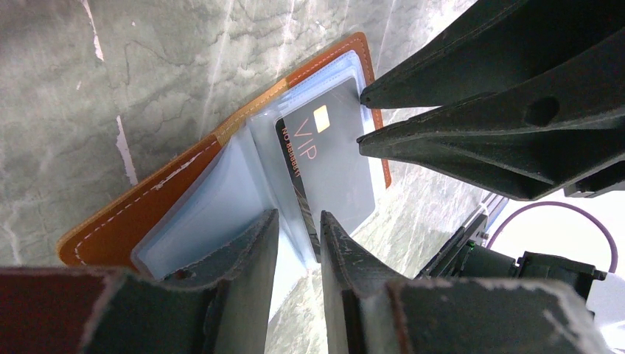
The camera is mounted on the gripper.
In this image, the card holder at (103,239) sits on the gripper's left.
